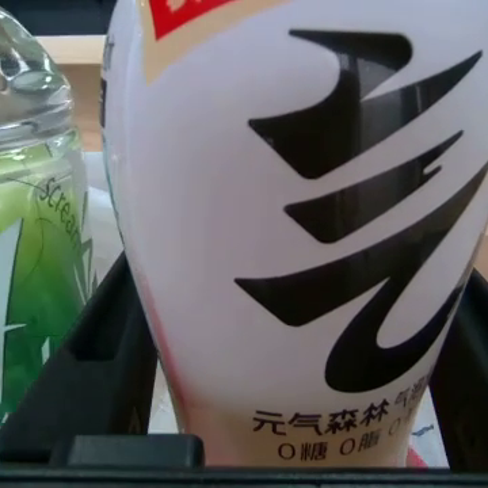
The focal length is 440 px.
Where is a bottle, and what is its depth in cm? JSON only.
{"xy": [307, 134], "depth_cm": 5.3}
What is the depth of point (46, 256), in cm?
12.8
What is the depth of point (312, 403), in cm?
7.4
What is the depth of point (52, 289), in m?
0.13
